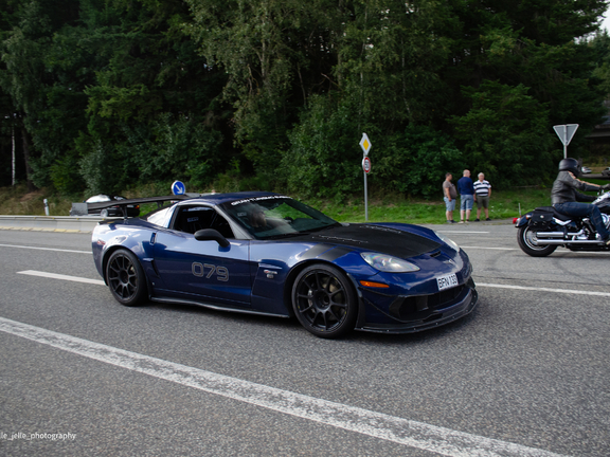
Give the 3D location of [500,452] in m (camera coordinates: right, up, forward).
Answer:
(0.97, -1.11, 2.54)

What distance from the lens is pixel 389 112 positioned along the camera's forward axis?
887 inches

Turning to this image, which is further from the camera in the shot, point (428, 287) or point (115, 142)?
point (115, 142)

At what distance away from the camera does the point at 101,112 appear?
30.9 m

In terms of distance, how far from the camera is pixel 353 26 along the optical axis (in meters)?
21.7

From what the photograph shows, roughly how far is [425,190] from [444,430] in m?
20.6

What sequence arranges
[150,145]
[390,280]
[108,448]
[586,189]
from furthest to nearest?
[150,145] > [586,189] > [390,280] > [108,448]

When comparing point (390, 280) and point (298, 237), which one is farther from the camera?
point (298, 237)

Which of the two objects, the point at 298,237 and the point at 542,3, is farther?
the point at 542,3

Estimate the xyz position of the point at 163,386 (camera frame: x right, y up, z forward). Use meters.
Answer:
(-1.01, -1.14, 3.66)

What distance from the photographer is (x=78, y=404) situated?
3.44 m

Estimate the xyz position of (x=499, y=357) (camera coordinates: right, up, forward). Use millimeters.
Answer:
(1445, -957, 3796)

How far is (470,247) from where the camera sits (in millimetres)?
9717

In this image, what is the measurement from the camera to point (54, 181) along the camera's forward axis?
36588mm

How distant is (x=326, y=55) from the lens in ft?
85.2

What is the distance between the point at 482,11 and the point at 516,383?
1041 inches

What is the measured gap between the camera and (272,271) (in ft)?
15.4

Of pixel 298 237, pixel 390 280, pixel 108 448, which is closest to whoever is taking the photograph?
pixel 108 448

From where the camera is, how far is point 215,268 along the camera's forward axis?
16.8ft

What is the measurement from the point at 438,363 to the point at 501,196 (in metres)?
21.0

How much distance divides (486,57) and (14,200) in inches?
1392

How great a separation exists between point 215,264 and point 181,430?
90.6 inches

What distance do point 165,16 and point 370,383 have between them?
107 feet
